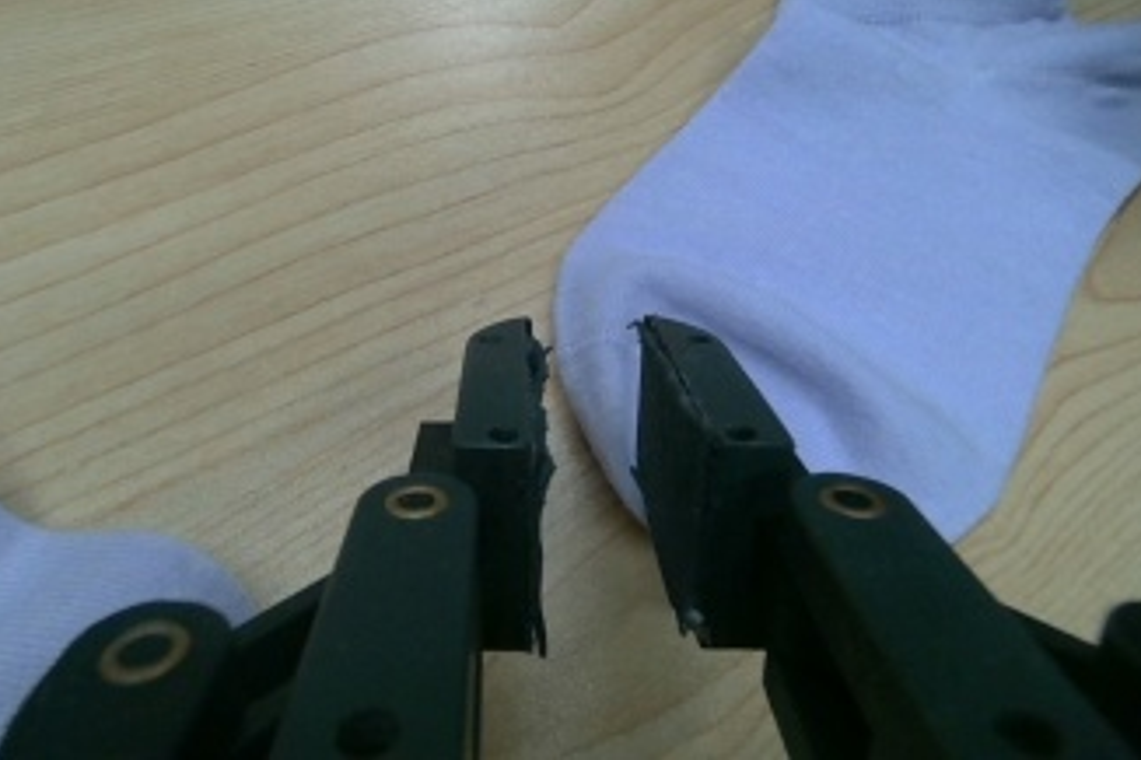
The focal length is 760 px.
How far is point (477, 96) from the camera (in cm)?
16.5
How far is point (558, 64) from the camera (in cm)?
17.2
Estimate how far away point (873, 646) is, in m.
0.05
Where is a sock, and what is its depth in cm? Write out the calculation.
Position in the image: (859, 222)
Edges: (674, 137), (1051, 338)
Span in pixels = sqrt((1051 - 674)^2 + (338 - 137)^2) = 427 px
True span ≈ 8.2 cm
Distance = focal length * true span / span in pixels = 760 * 8.2 / 427 = 14.6 cm
